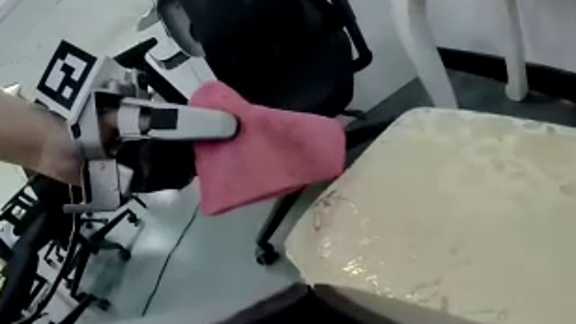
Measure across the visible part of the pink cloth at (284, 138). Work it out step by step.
Actual size ~ 14.7 cm
Endpoints: (196, 151), (342, 131)
Apparent size = sqrt((342 - 196)**2 + (151 - 131)**2) = 147 px
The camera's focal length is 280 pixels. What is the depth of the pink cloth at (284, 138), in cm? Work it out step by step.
Depth = focal length * actual size / apparent size = 280 * 14.7 / 147 = 28.0 cm
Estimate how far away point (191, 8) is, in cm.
90.6
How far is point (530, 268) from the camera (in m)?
0.15
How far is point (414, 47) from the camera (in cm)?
61.0
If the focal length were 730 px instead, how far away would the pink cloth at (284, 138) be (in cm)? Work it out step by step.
Depth = focal length * actual size / apparent size = 730 * 14.7 / 147 = 73.0 cm
